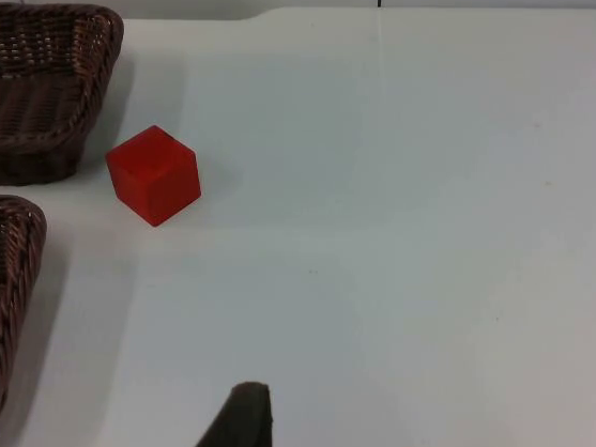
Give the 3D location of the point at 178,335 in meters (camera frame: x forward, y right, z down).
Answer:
(0.449, -0.083, 0.078)

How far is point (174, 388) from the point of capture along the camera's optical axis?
422 mm

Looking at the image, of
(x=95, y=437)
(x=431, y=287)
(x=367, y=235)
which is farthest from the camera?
(x=367, y=235)

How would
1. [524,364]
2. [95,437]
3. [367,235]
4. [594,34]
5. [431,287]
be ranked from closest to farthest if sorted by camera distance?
[95,437], [524,364], [431,287], [367,235], [594,34]

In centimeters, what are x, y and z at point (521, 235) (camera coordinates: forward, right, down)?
(51.1, 17.4, 1.0)

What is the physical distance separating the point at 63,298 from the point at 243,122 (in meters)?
0.231

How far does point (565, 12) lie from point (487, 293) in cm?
41.3

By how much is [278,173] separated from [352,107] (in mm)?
113

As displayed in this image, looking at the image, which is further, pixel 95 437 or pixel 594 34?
pixel 594 34

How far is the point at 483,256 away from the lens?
0.497m

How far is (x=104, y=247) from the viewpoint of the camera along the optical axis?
50.3 centimetres

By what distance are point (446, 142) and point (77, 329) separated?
34.6 cm

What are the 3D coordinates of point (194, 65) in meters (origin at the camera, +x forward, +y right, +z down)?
(0.664, -0.104, -0.158)

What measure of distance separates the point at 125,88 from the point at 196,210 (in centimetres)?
18.2

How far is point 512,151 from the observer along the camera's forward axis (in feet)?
1.892

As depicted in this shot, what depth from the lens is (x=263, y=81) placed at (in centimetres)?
64.6

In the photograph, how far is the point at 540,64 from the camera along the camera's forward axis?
0.664 m

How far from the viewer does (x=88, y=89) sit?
1.733 ft

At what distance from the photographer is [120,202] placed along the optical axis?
536 millimetres

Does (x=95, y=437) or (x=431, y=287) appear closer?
(x=95, y=437)

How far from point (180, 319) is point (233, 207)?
113mm

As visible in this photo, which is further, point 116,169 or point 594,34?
point 594,34

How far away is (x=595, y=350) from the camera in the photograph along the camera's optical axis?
44.0 centimetres
